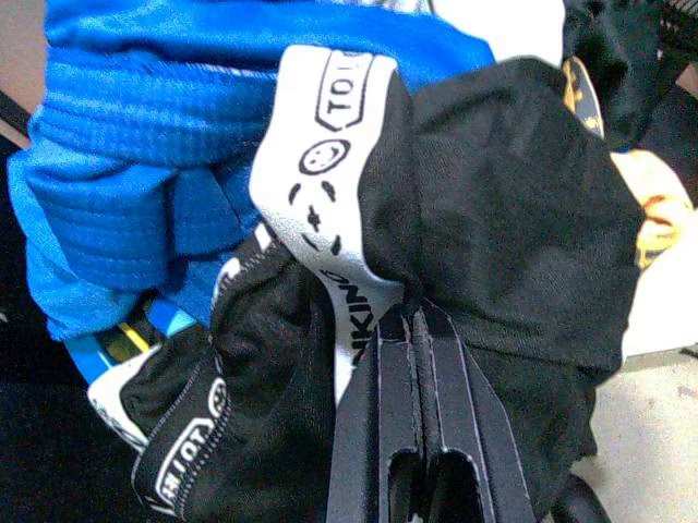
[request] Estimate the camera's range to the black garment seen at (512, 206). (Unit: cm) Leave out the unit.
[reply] 10.9
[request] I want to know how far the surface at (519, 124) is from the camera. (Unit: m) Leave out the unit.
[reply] 0.115
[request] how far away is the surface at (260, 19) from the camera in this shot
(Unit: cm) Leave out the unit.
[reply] 12.5
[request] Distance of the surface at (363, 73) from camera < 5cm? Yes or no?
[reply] No.
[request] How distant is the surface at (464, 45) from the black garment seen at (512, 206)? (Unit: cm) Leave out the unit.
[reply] 6.6
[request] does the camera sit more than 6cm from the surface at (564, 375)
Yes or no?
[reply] Yes.
